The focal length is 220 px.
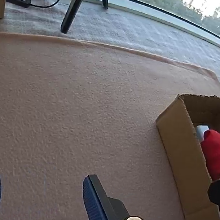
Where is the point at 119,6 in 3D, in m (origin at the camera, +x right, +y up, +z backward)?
(0.041, 0.268, -0.545)

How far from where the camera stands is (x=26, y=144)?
0.747ft

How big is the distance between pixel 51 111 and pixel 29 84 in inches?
1.93

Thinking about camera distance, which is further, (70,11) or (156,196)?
(70,11)

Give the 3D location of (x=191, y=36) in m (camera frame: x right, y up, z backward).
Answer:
(0.291, 0.243, -0.693)

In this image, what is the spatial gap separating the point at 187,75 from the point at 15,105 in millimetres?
388

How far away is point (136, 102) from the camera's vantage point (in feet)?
1.15

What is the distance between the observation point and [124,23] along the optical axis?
514mm

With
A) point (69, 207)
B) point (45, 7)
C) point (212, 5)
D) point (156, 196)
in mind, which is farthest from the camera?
point (212, 5)

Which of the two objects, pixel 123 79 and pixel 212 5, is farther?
pixel 212 5

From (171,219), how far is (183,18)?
0.64 metres

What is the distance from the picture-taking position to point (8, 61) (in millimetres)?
283

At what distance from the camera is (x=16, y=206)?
0.607 feet

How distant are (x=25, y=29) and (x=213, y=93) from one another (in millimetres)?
447

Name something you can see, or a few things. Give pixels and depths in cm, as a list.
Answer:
- pink mat [4,97]: 24.7 cm

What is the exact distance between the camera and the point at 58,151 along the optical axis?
0.24m

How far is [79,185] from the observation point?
0.23 m

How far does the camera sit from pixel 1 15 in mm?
331
